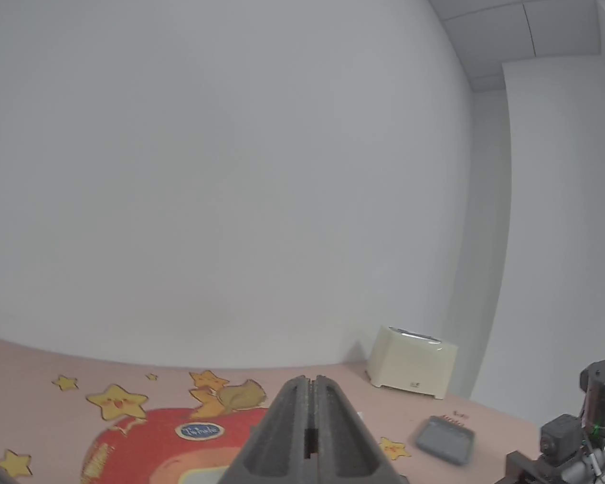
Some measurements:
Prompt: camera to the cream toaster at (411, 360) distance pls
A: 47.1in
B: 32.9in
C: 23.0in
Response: C: 23.0in

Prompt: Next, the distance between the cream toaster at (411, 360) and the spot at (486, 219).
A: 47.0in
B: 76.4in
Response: A: 47.0in

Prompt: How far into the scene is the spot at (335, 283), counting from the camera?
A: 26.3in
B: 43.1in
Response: A: 26.3in

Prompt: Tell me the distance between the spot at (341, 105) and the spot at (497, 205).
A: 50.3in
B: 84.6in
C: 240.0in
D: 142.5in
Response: A: 50.3in

